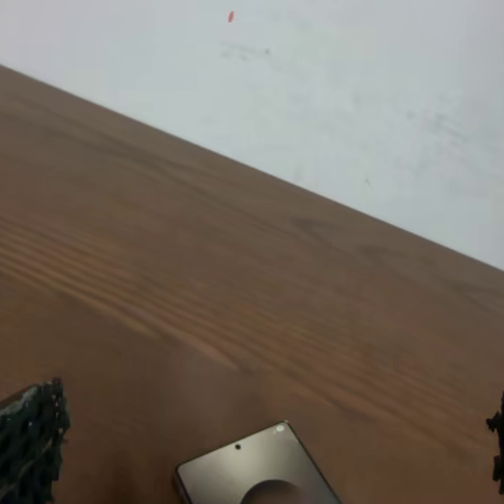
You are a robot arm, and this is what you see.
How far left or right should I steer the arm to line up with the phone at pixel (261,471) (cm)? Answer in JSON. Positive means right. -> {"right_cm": -1.6}
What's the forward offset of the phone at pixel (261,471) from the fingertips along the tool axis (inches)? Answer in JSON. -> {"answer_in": 4.0}
